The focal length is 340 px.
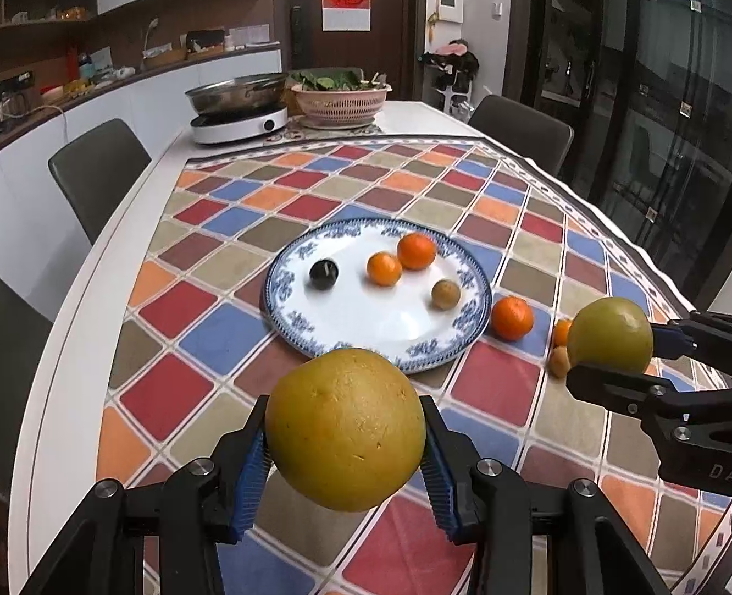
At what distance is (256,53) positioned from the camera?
1.412 metres

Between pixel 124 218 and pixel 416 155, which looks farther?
pixel 416 155

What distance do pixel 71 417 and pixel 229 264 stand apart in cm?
23.6

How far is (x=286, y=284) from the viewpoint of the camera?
1.042 ft

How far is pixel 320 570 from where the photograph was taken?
0.493 ft

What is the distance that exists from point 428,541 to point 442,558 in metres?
0.015

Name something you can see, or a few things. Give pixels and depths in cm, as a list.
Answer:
- plate (343, 329): 28.7 cm

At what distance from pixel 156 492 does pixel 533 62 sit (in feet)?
7.344

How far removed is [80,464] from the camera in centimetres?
17.2

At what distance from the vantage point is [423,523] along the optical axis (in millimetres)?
175

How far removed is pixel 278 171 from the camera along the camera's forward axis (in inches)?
21.62

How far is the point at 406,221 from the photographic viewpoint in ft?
1.308

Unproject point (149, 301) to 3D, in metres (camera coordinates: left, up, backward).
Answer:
(0.231, -0.001, -0.310)

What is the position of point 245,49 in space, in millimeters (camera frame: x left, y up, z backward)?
(645, 1415, -1441)

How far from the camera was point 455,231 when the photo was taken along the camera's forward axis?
0.417 metres

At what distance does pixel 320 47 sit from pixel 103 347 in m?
2.349

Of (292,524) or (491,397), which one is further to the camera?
(491,397)

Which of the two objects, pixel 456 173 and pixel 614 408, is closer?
pixel 614 408
